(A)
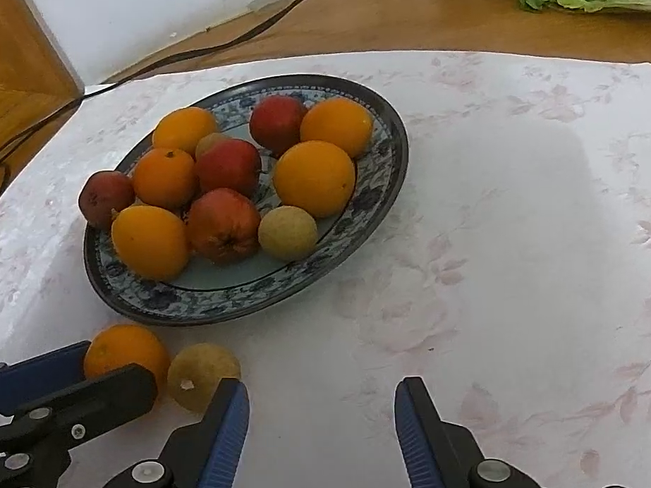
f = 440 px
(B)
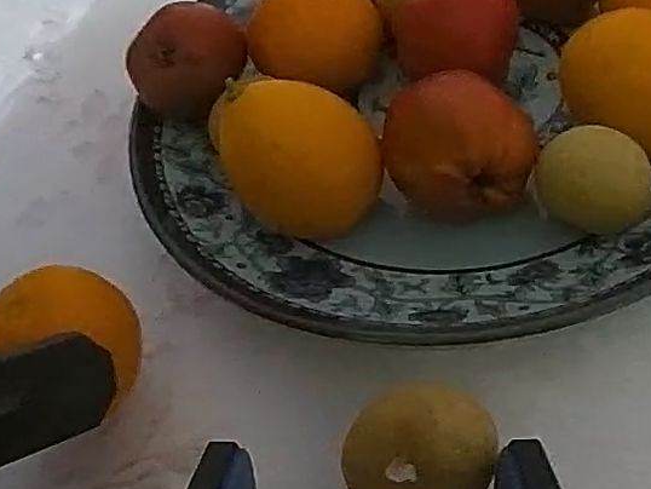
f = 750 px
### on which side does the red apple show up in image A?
left

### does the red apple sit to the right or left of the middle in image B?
right

